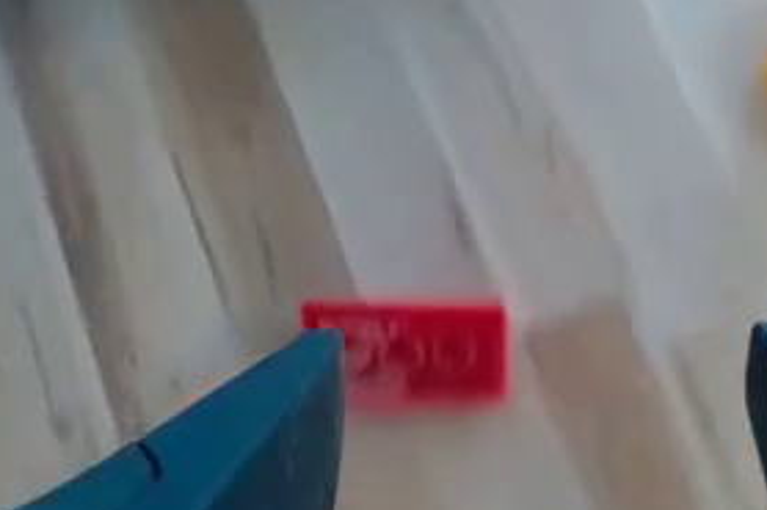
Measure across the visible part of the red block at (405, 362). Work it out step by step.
Real span ≈ 3.2 cm
Opposite edges: (405, 304), (405, 409)
Span in the image = 409 - 304 = 105 px
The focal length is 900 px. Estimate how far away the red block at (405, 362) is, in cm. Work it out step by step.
Distance from the camera = focal length × real span / span in the image = 900 × 3.2 / 105 = 27.4 cm
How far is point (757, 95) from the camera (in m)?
0.33
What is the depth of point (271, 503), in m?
0.08
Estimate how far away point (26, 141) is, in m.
0.31
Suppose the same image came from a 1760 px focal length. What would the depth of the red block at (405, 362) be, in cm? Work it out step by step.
Distance from the camera = focal length × real span / span in the image = 1760 × 3.2 / 105 = 53.6 cm
